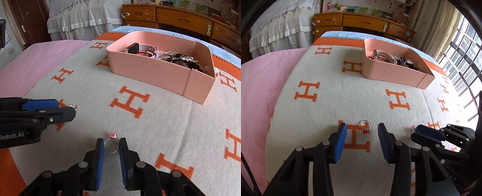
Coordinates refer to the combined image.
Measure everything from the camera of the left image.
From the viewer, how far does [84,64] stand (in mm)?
257

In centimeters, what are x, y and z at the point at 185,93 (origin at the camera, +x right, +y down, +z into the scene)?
(9.5, -0.8, 15.7)

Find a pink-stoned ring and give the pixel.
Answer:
(110, 145)

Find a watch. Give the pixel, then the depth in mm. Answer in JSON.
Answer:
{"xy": [133, 48], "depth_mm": 217}

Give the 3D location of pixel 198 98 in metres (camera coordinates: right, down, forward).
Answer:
(0.113, -0.002, 0.147)

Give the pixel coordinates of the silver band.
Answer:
[74,107]

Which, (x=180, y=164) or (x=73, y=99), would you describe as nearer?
(x=180, y=164)

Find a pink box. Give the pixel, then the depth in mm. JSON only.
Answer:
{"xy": [149, 73], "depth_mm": 172}

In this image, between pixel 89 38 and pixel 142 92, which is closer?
pixel 142 92

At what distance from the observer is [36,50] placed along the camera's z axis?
0.948 metres

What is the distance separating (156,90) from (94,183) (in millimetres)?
150

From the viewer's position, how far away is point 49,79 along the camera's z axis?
0.244 metres

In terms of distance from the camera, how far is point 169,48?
0.241 metres

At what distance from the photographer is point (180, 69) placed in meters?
0.138

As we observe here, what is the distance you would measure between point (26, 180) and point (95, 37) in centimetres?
148.2

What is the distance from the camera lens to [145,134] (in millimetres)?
131

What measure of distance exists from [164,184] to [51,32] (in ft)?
7.937

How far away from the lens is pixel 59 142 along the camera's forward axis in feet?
0.441

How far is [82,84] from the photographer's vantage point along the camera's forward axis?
0.209 m

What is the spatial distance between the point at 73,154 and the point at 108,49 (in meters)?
0.174

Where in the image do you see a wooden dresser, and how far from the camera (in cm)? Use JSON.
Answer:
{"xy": [184, 20], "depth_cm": 72.3}

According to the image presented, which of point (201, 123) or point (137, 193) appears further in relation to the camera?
point (201, 123)
